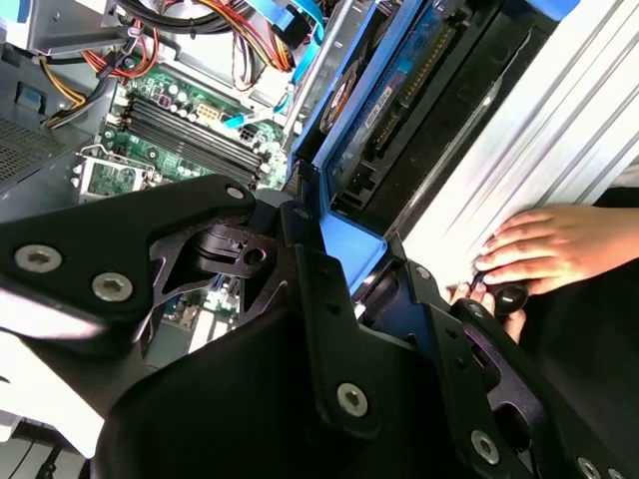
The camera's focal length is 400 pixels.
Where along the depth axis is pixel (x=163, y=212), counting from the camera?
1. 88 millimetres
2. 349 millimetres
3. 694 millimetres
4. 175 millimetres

1

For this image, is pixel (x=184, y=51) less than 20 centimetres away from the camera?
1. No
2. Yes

1

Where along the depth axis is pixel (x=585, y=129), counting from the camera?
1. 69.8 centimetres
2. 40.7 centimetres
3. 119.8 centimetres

2

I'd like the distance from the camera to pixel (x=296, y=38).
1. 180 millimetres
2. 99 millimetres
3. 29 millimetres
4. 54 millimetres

1

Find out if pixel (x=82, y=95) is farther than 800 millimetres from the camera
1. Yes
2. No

2

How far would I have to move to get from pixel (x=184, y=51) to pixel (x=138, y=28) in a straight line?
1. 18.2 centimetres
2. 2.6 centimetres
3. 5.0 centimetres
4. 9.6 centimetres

3

